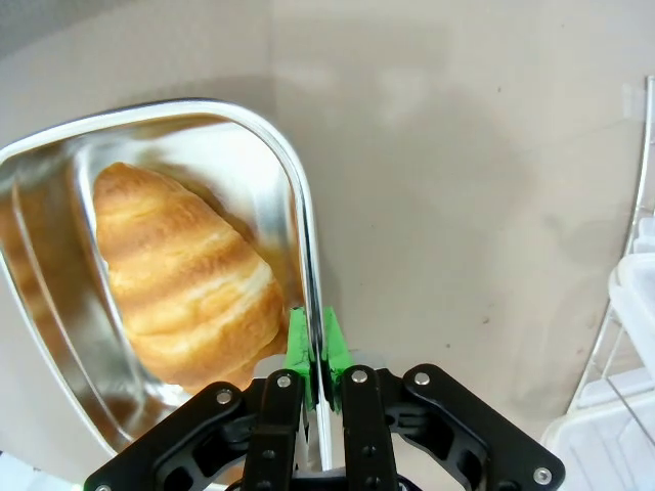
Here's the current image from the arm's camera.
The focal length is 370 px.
The front-to-back separation from the golden croissant at 179,270 back to the spot at 628,415 is 7.6 centimetres.
The depth offset of the spot at 313,201 relative to the spot at 434,75 is 2.8 centimetres.
The spot at 408,328 is at a depth of 20.3 centimetres.
